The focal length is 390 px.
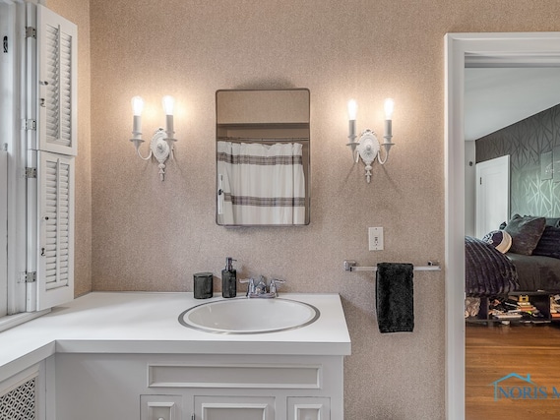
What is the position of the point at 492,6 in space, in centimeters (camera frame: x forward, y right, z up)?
(187, 103, 99)

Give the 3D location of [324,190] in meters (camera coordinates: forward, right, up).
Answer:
(1.91, 0.22, 0.10)

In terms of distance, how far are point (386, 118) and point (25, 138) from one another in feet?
5.03

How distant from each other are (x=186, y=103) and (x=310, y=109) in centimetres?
62

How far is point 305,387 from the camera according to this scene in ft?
4.36

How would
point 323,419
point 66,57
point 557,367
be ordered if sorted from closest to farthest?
1. point 323,419
2. point 66,57
3. point 557,367

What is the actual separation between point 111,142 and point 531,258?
2.31 m

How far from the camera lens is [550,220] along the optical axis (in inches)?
82.6

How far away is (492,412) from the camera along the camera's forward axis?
6.63 feet

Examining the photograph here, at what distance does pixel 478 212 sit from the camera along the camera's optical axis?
6.88 feet

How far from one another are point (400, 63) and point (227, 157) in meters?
0.96

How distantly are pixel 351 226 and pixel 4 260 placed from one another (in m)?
1.47

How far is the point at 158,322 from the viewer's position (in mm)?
1505

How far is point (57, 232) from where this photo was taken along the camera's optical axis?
64.5 inches

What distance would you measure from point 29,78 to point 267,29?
1064 mm

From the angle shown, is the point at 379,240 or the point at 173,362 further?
the point at 379,240

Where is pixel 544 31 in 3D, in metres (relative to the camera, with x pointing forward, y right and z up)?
(1.85, 1.27, 0.85)

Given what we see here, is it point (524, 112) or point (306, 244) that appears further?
point (524, 112)

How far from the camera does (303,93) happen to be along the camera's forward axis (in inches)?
74.5

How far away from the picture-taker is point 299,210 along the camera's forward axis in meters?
1.89

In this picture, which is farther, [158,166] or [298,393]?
[158,166]

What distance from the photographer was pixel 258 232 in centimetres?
193

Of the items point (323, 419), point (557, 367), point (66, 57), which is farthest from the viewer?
point (557, 367)
